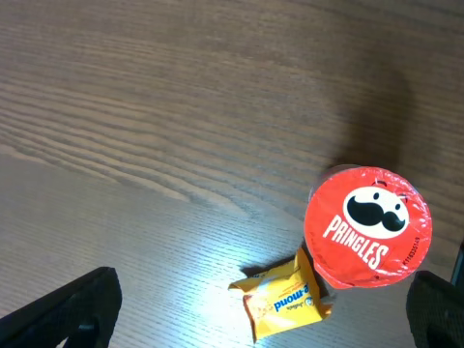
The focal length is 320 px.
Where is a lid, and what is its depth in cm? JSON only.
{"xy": [367, 220], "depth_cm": 18.1}
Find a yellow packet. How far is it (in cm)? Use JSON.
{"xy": [283, 305], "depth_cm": 26.2}
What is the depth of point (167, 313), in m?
0.310
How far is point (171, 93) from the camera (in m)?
0.301
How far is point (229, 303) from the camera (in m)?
0.299
